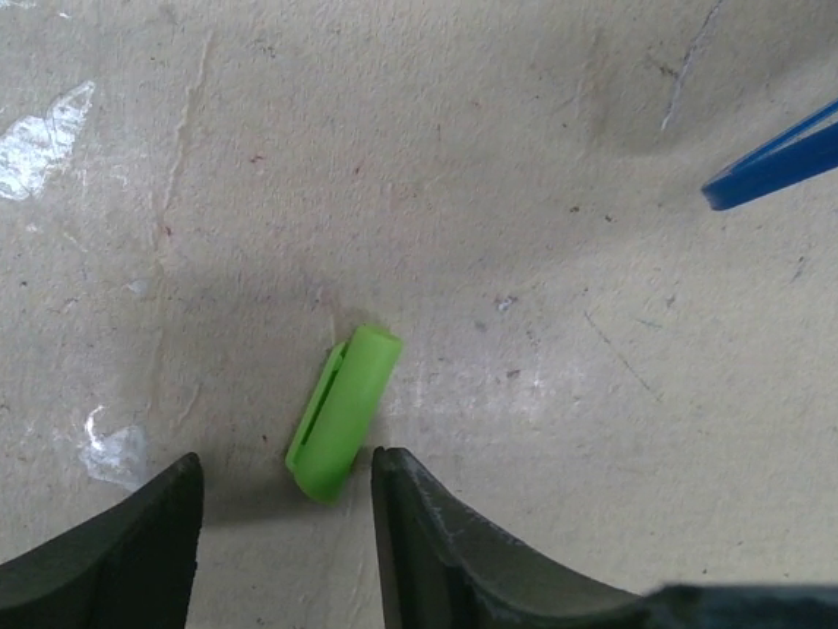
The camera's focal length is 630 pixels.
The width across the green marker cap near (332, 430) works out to 1.5 cm.
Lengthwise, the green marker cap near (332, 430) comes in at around 4.3 cm.
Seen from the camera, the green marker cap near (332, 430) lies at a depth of 14.6 cm.
